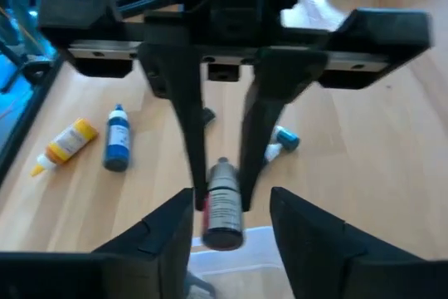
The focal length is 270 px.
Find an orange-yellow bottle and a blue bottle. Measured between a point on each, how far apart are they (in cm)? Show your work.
Orange-yellow bottle: pixel (80, 133), depth ≈ 42.2 cm
Blue bottle: pixel (117, 136), depth ≈ 38.5 cm
Offset across the image ≈ 7.1 cm
Depth offset = 42.2 − 38.5 = 3.7 cm
Distance = √(offset across the image² + depth offset²) = √(7.1² + 3.7²) = 8.0 cm
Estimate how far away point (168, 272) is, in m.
0.066
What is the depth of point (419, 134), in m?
0.287
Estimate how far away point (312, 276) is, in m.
0.071
